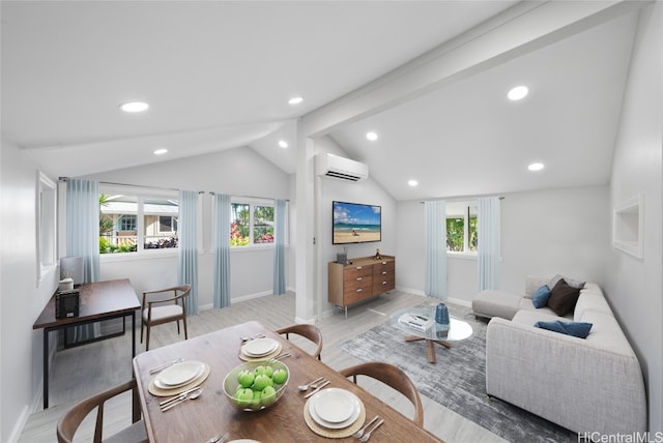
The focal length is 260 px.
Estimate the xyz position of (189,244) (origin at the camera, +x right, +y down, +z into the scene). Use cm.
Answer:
(-228, 37, 409)

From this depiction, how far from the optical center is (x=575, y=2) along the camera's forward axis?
1.48 meters

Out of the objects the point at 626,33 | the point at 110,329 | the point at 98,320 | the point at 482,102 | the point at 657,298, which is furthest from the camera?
the point at 110,329

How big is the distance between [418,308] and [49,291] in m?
4.16

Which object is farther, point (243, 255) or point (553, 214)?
point (243, 255)

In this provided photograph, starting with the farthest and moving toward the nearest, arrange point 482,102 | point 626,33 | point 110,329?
point 110,329
point 482,102
point 626,33

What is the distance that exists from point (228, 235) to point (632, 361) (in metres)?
4.73

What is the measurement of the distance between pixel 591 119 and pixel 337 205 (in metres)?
3.09

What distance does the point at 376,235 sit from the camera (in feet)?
16.3

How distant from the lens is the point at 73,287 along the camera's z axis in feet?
9.42

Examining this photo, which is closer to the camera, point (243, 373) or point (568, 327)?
point (243, 373)

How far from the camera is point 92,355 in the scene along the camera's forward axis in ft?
9.36

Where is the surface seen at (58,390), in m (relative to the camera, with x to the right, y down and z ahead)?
(-2.42, 1.50, 2.27)

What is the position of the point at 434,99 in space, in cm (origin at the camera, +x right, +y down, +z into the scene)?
(117, -139, 292)

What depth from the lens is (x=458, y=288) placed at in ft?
15.5

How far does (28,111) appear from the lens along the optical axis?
1.35 m

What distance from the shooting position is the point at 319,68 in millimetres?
2088

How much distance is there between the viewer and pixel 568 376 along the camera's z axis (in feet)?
5.79

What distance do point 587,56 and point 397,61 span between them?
5.04 ft

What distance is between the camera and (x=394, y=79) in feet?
7.92

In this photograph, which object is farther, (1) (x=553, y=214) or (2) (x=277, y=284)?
(2) (x=277, y=284)

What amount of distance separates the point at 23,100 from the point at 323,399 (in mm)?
1977

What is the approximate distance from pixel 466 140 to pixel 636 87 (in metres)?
1.61
